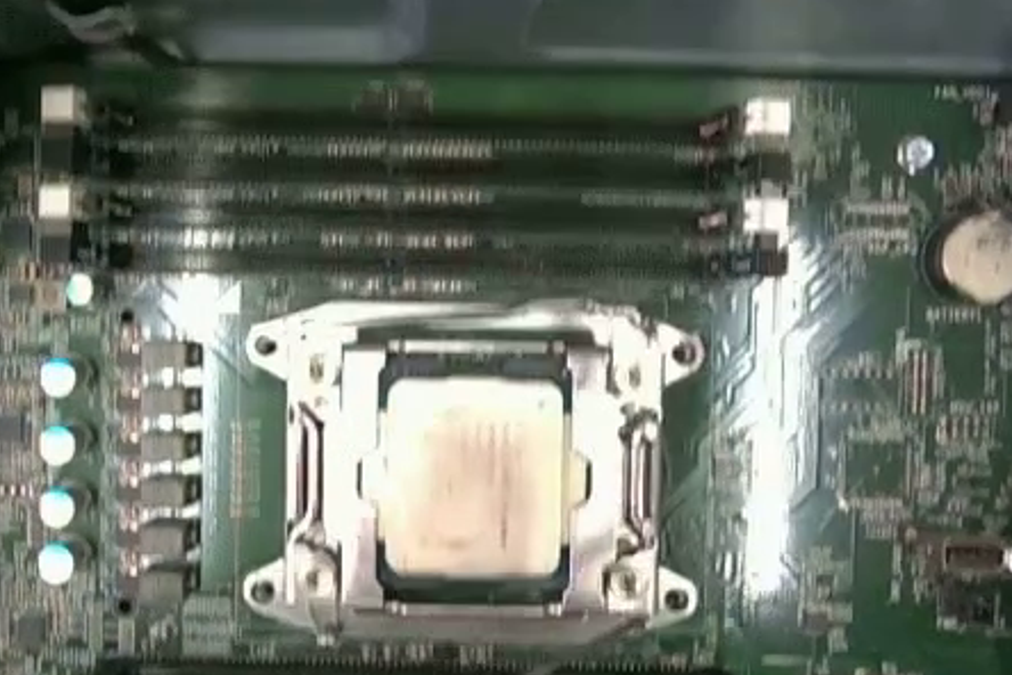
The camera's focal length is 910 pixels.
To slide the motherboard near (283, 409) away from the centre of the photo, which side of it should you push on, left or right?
Right.
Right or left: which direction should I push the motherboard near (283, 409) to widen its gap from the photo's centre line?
Left.
